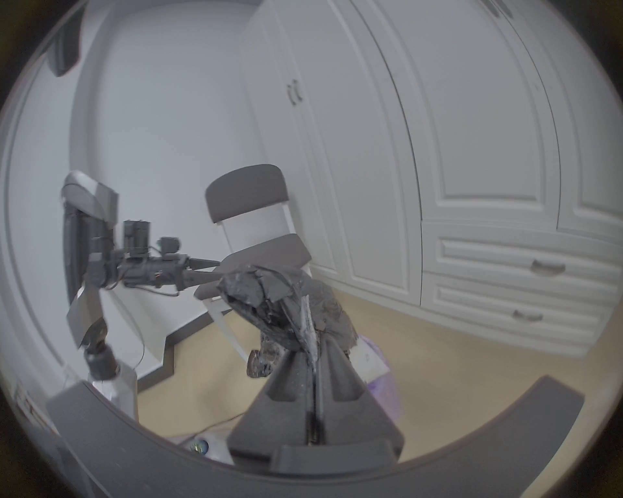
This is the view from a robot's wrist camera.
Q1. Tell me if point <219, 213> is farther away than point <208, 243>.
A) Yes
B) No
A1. B

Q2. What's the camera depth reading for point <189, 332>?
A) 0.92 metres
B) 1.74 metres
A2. A

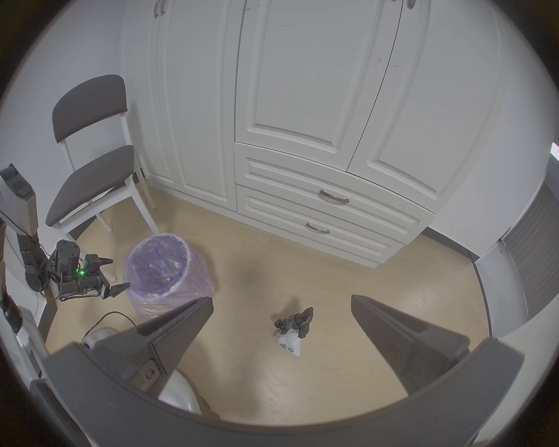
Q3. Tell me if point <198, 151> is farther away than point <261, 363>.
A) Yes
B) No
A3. A

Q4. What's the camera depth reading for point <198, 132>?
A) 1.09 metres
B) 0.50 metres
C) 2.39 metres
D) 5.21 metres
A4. B

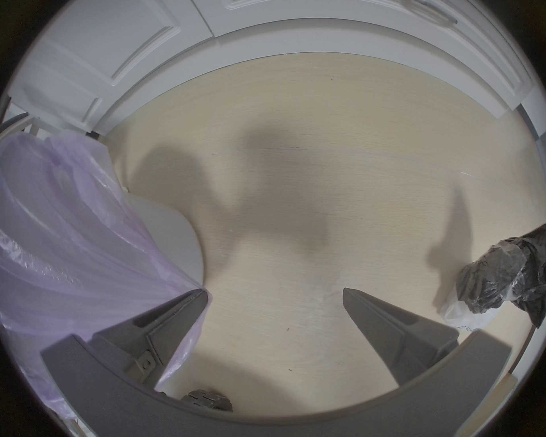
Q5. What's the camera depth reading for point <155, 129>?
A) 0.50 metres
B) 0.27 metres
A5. B

